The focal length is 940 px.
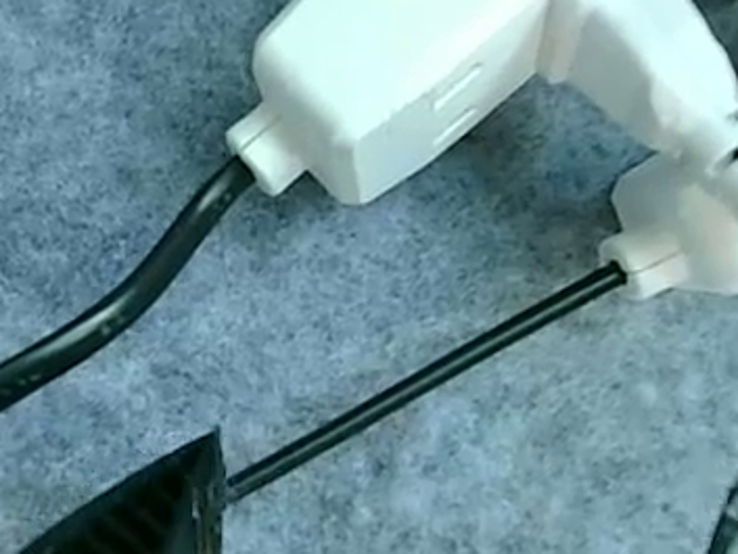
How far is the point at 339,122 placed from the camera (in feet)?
0.37

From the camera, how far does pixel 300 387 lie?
0.464ft

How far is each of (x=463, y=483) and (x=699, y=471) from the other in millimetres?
39

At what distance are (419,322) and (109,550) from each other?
0.204 ft

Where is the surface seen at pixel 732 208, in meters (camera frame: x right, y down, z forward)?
(0.043, -0.008, 0.120)

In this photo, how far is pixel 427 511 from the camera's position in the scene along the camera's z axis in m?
0.15

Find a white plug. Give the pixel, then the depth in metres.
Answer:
[636, 24], 0.116 metres

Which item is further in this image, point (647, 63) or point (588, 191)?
point (588, 191)

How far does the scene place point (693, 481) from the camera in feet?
0.52

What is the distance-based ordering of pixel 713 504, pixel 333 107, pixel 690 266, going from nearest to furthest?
pixel 333 107
pixel 690 266
pixel 713 504

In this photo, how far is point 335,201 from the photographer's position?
14.1cm

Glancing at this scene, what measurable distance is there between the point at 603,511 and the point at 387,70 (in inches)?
3.21

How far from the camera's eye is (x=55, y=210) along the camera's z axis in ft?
0.43

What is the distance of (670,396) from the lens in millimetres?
155

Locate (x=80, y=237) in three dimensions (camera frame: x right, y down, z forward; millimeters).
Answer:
(-41, -6, 133)

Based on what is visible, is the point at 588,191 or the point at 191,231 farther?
the point at 588,191

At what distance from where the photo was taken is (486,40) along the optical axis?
0.378ft
